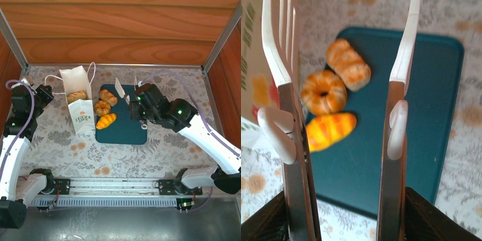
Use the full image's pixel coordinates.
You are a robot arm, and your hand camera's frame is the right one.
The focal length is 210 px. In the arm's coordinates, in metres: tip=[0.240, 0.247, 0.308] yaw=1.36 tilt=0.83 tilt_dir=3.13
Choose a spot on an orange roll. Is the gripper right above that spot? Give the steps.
Orange roll: at (329, 130)
Going straight down, the gripper lands at: (380, 200)
Offset right in the image ≈ -0.081 m
Offset up in the image ≈ 0.122 m
Image right, in the arm's axes = (cos(yaw), sin(yaw)) = (cos(1.36), sin(1.36)) = (0.209, 0.978)
Image up, in the arm's axes = (-sin(yaw), cos(yaw)) = (-0.978, 0.209)
Move = offset right × image right + offset up × image up = -0.081 × (0.209, 0.978) + 0.122 × (-0.978, 0.209) = (-0.136, -0.054) m
New position = tip + move = (0.240, 0.247) + (-0.136, -0.054) = (0.104, 0.193) m
Distance to move = √((-0.136)² + (-0.054)²) = 0.146 m
Lined up (within 0.02 m)? 0.146 ≥ 0.02, so no
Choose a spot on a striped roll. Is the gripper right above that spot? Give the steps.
Striped roll: at (348, 63)
Going straight down, the gripper lands at: (380, 200)
Offset right in the image ≈ -0.041 m
Offset up in the image ≈ 0.248 m
Image right, in the arm's axes = (cos(yaw), sin(yaw)) = (cos(1.36), sin(1.36)) = (0.209, 0.978)
Image up, in the arm's axes = (-sin(yaw), cos(yaw)) = (-0.978, 0.209)
Move = offset right × image right + offset up × image up = -0.041 × (0.209, 0.978) + 0.248 × (-0.978, 0.209) = (-0.251, 0.012) m
New position = tip + move = (0.240, 0.247) + (-0.251, 0.012) = (-0.011, 0.259) m
Distance to move = √((-0.251)² + 0.012²) = 0.251 m
Lined up (within 0.02 m)? 0.251 ≥ 0.02, so no
